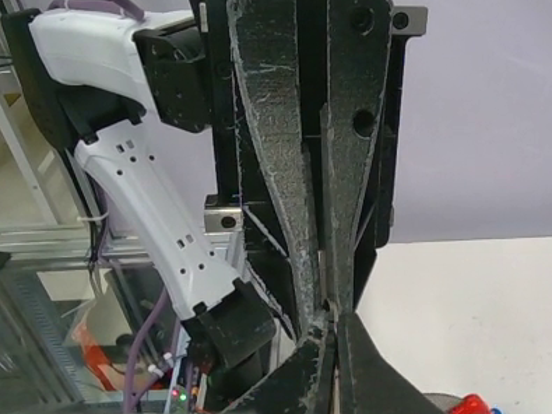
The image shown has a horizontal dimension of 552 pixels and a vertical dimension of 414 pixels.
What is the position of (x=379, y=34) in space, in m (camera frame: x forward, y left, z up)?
(0.178, -0.034, 0.055)

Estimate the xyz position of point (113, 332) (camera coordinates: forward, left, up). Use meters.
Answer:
(1.056, 0.305, -0.239)

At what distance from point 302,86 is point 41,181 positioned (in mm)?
2204

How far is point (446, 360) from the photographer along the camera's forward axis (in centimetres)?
61.9

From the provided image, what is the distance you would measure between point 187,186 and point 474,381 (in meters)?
0.496

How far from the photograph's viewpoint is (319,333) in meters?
0.122

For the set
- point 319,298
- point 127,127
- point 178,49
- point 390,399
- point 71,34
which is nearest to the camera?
point 390,399

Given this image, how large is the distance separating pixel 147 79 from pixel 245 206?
0.181 meters

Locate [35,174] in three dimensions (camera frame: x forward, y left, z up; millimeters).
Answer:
(2157, 886, 116)

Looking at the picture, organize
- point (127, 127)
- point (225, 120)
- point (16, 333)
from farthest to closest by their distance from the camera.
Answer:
1. point (16, 333)
2. point (127, 127)
3. point (225, 120)

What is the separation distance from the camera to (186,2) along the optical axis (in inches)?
26.96

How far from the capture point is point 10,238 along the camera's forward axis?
3.041 feet

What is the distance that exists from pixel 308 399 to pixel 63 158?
78.3 cm

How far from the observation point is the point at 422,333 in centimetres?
65.6

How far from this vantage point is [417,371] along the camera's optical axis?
23.51 inches

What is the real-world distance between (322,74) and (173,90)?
16.8 cm

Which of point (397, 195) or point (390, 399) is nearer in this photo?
point (390, 399)

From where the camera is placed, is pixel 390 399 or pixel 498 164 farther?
pixel 498 164

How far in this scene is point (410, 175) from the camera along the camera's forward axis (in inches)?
31.80

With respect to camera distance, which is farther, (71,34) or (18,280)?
(18,280)

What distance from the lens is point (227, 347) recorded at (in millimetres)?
527

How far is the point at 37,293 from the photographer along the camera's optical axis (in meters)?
0.979

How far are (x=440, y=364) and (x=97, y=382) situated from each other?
82.8 cm
